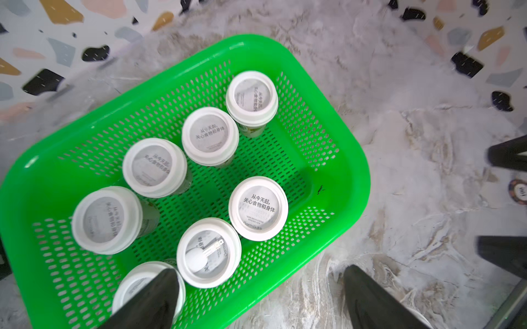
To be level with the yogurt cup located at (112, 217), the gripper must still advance 10.0 centimeters.
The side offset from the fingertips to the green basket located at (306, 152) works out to 6.9 centimeters to the right.
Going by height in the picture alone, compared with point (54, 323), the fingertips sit higher.
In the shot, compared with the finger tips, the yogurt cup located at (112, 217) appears higher.
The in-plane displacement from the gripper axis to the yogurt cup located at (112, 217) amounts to 16.5 centimeters to the left and 5.0 centimeters down.
